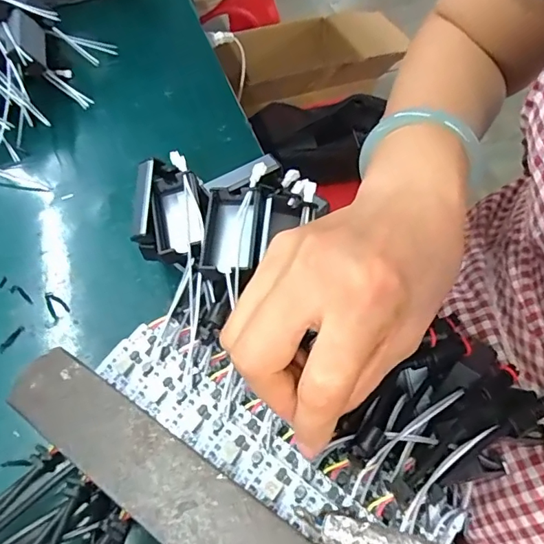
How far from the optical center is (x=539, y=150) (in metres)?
0.230

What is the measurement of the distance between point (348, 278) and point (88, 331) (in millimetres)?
192

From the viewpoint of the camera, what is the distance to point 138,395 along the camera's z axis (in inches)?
9.94

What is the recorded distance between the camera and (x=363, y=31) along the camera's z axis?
1.223 metres

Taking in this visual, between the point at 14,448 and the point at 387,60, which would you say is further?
the point at 387,60

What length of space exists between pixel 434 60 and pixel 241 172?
156 millimetres

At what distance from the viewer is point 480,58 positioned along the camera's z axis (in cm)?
32.5

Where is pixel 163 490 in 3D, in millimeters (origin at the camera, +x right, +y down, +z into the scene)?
(-45, 91, 209)

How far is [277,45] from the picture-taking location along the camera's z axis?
45.63 inches

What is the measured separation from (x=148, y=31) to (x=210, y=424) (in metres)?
0.432

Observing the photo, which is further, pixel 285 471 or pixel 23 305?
pixel 23 305

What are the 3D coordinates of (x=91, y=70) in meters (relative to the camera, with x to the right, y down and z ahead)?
(-0.173, -0.194, 0.470)

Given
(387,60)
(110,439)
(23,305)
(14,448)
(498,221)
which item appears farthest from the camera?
(387,60)

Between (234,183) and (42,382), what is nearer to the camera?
(42,382)

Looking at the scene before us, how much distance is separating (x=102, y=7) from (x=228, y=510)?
53.7 cm

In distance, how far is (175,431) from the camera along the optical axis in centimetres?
24.1

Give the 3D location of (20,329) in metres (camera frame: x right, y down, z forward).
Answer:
(-0.155, 0.035, 0.306)

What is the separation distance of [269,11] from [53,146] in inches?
40.07

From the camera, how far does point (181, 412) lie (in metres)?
0.245

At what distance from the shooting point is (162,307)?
12.34 inches

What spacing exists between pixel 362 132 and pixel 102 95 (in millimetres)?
388

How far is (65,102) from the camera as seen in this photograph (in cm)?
43.6

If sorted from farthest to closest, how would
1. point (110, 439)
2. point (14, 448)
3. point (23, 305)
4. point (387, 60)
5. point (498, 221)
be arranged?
point (387, 60), point (498, 221), point (23, 305), point (14, 448), point (110, 439)
